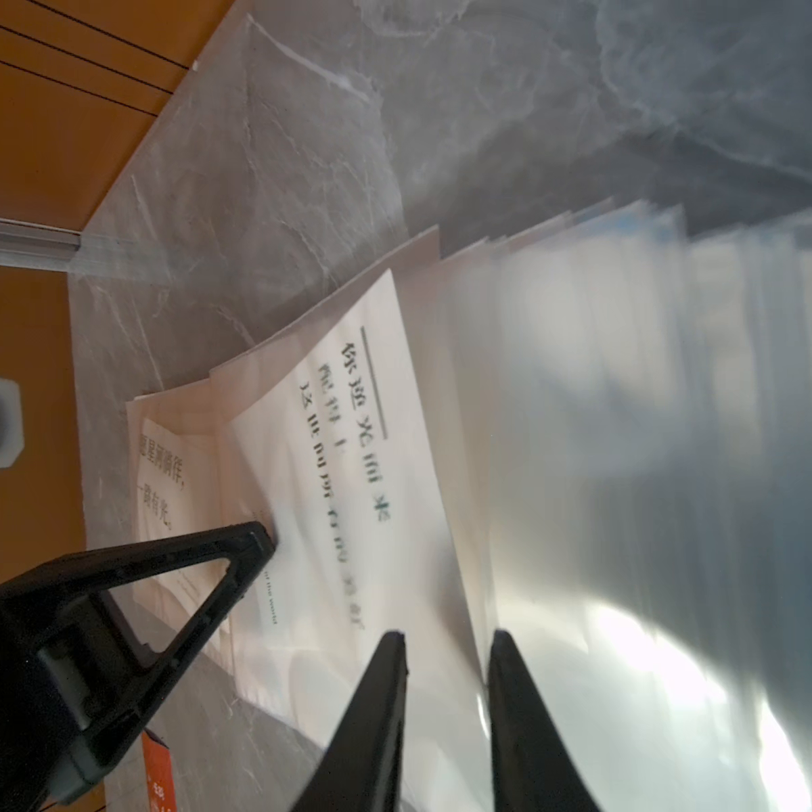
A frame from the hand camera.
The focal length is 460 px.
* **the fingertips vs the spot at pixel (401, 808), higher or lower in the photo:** higher
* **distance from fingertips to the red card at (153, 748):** 449 mm
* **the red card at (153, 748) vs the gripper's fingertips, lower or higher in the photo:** lower
